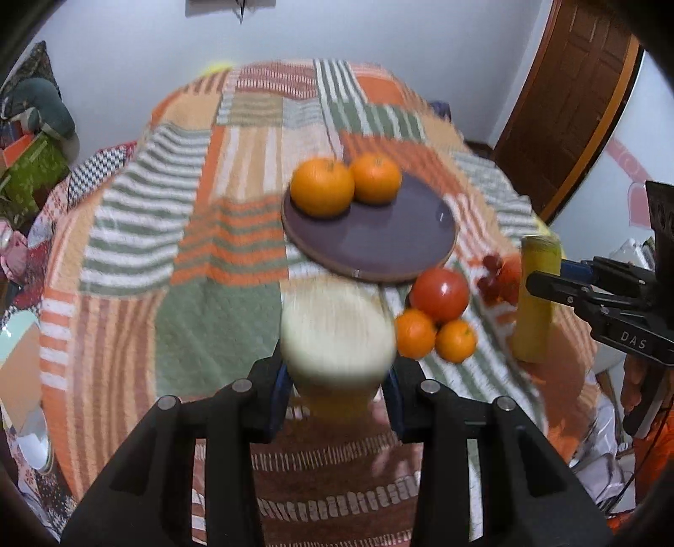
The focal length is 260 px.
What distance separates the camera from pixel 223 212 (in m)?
0.25

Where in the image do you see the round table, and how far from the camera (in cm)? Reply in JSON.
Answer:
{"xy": [127, 261], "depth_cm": 20.2}

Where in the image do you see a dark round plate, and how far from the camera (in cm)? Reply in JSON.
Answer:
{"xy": [379, 244], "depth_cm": 26.0}

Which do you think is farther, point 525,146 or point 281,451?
point 525,146

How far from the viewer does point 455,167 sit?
0.39m

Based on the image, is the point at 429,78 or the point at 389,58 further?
the point at 429,78

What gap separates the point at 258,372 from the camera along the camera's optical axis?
84 millimetres

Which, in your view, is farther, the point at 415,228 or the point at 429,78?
the point at 429,78

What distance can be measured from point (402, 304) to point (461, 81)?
1.87 metres

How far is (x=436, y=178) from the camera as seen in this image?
348 mm

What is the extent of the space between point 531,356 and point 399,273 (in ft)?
0.47

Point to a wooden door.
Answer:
[569,105]

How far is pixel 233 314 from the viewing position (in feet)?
0.63

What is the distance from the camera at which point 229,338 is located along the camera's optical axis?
17.5cm

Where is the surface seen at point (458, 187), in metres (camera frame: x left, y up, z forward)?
(-0.180, 0.126, 0.346)

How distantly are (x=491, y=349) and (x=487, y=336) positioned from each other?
0.57 inches

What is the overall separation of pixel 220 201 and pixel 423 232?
230 mm

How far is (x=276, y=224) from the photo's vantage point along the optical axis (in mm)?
257

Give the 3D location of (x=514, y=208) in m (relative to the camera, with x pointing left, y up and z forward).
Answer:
(-0.290, 0.103, 0.345)

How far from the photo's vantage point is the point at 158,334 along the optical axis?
159mm
